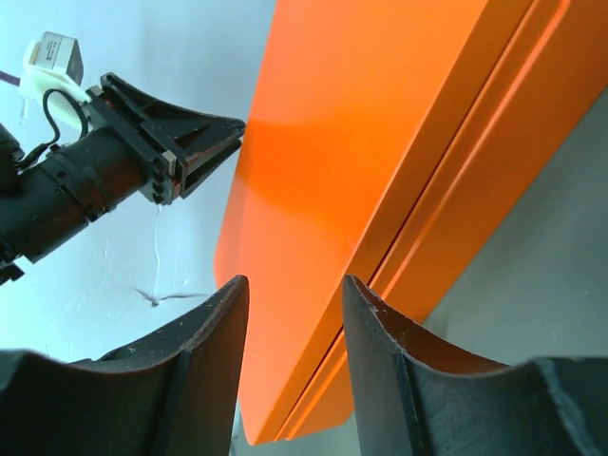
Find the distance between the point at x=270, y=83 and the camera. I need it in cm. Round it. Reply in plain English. The range from the camera to the point at x=270, y=83 is 27 centimeters.
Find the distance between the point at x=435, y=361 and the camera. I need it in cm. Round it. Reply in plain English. The range from the camera to the point at x=435, y=361 is 7 centimeters.
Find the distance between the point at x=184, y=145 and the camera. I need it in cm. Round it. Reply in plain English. The range from the camera to the point at x=184, y=145 is 31 centimeters.
